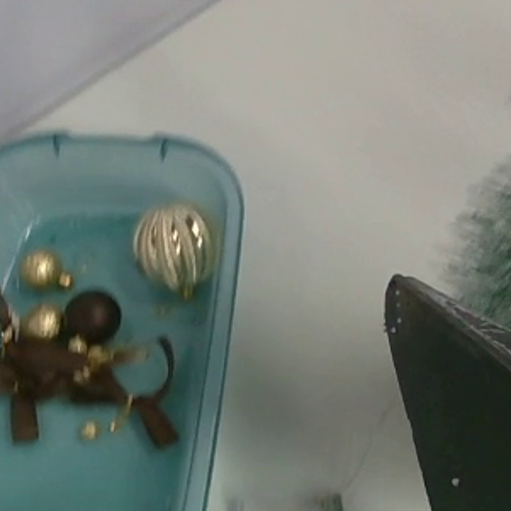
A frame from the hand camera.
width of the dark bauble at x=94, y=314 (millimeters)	45
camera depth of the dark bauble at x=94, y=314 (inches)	21
